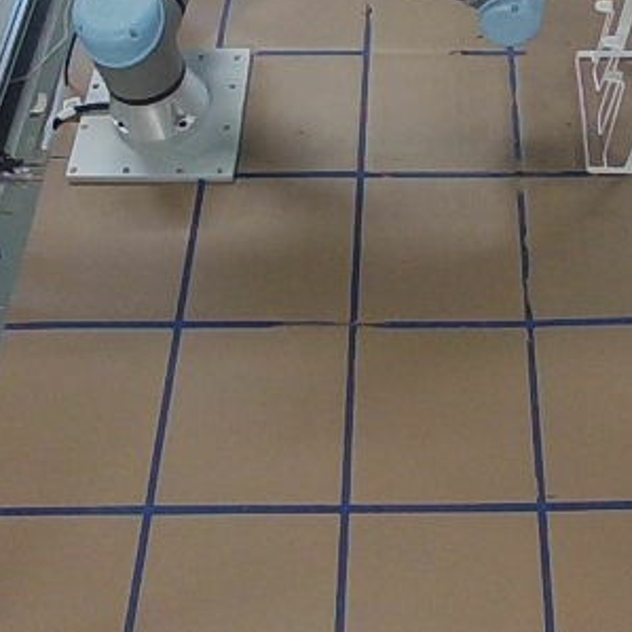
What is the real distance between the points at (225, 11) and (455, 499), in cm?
88.8
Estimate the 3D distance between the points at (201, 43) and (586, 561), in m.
0.97
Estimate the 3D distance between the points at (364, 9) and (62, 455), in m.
0.83
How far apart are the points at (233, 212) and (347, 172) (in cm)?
17.9
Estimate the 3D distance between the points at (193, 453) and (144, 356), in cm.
15.1
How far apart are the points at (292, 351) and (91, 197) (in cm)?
40.0
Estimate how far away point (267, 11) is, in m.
1.34
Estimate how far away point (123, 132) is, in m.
1.19
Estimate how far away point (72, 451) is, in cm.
97.9
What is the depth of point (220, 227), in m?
1.14
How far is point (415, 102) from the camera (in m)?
1.25
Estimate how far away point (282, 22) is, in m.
1.33
